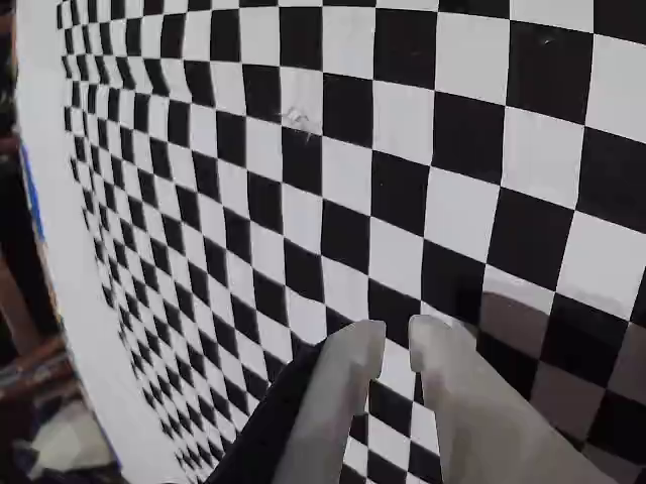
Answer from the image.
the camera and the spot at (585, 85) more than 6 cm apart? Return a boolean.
true
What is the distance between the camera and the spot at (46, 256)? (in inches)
21.5 in from the camera.
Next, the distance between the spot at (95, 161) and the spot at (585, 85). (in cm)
approx 30.7 cm
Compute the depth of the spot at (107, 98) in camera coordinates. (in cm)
Maybe 27.9 cm.
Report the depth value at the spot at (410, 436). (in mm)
Maybe 184 mm.
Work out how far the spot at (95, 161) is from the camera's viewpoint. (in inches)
Somewhere near 12.5 in.
